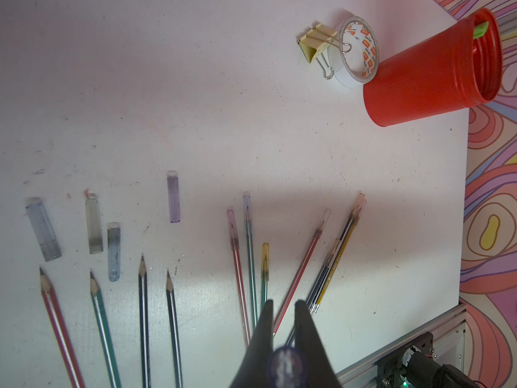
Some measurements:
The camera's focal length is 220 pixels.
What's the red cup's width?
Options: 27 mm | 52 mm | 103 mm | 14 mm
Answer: 103 mm
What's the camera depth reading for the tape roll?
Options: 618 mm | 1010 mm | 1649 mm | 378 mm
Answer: 378 mm
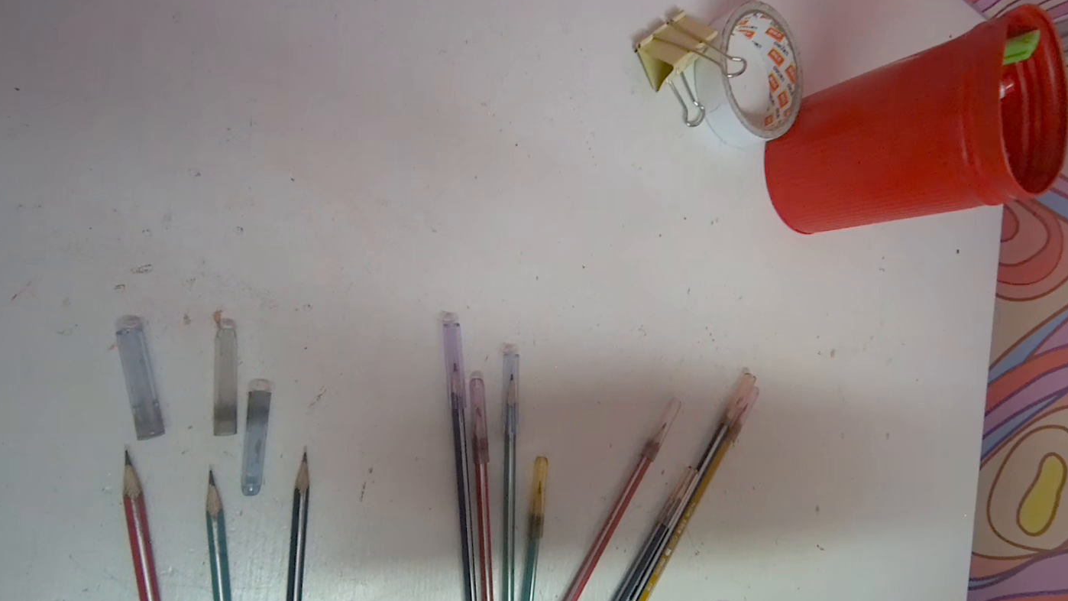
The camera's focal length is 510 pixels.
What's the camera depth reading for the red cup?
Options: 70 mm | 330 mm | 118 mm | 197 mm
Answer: 330 mm
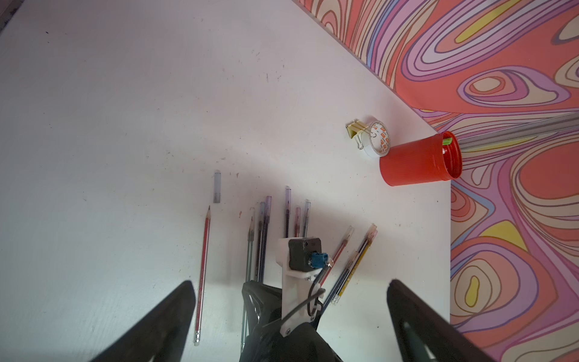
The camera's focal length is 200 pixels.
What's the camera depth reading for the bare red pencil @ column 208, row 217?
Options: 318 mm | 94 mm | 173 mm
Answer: 318 mm
